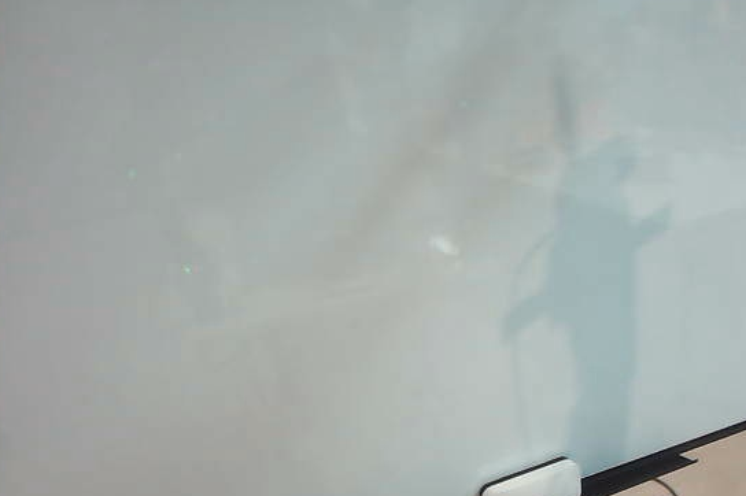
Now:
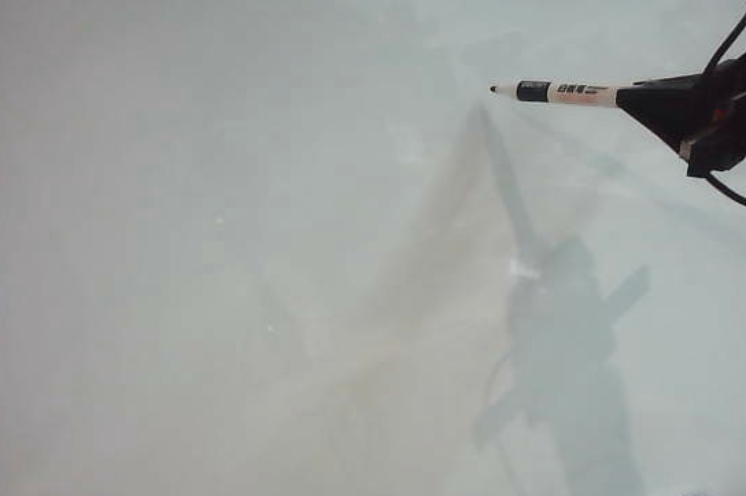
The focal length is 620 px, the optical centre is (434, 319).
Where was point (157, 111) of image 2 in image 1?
[84, 36]
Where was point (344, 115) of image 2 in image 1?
[269, 66]
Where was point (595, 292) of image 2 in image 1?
[489, 263]
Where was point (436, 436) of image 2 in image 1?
[331, 379]
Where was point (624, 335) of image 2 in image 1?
[511, 304]
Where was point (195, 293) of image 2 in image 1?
[106, 217]
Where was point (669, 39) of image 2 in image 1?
[575, 41]
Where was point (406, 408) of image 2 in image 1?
[304, 351]
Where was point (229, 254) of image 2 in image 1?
[144, 183]
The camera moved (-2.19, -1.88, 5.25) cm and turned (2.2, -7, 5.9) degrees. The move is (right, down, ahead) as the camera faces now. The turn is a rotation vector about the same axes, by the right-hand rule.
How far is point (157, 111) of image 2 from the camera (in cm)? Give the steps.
Same point in image 1: (84, 36)
Lens distortion: small
Without the rotation = (84, 36) rotated by (-2.2, 7, -5.9) degrees = (159, 111)
Shift in x = 159 - 157 = 2 px, too small to triangulate
Estimated depth: about 45.7 cm
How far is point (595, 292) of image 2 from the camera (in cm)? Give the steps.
Same point in image 1: (489, 263)
Lens distortion: small
Without the rotation = (489, 263) rotated by (-2.2, 7, -5.9) degrees = (561, 277)
Shift in x = 561 - 595 = -34 px
Pixels from centre = 561 - 434 = 127 px
Depth = (focal length * move right - pixels from centre * move ahead) / shift = (620 * (-2.19) - 127 * 5.25) / (-34) = (-1357.8 - 666.75) / (-34) = -2024.55 / (-34) = 59.5 cm
